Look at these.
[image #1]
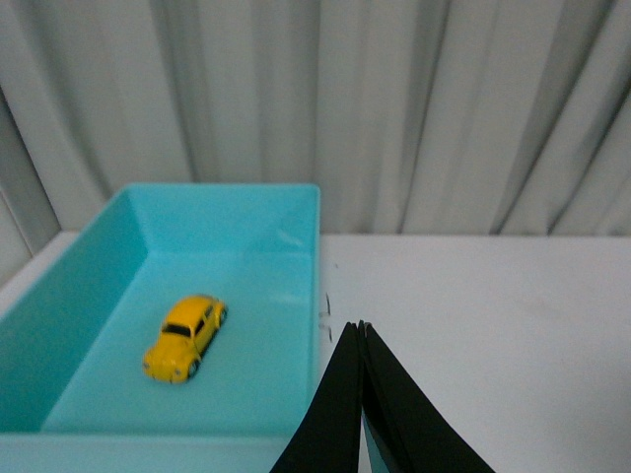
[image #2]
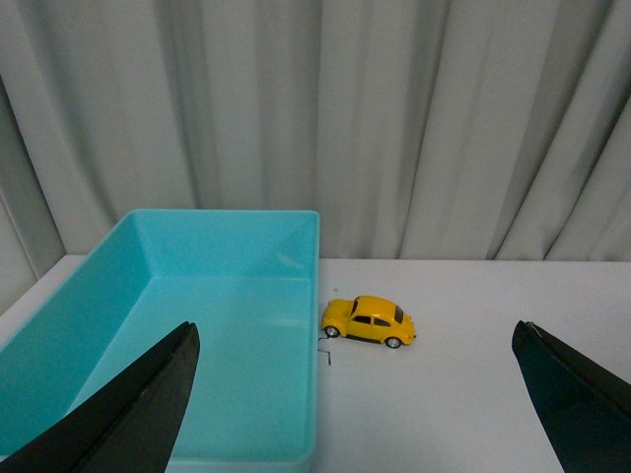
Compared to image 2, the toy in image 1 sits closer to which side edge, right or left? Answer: left
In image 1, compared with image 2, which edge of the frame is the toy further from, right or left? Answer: right
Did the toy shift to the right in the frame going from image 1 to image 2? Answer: yes
